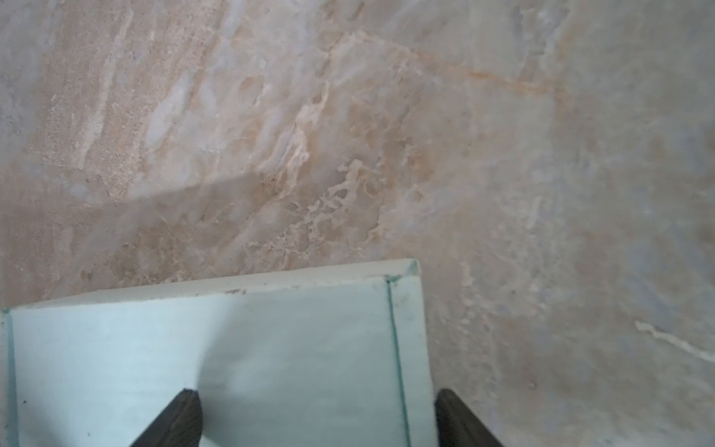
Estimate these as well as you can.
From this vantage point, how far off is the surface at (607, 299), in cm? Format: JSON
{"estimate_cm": 11.1}
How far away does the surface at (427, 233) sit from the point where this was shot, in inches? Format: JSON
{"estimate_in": 4.8}
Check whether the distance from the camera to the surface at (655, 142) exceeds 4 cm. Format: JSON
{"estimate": true}
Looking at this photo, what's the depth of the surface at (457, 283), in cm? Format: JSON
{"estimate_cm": 11.9}
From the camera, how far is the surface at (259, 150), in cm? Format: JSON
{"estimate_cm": 13.5}
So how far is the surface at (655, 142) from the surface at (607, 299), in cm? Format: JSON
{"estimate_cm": 4.4}
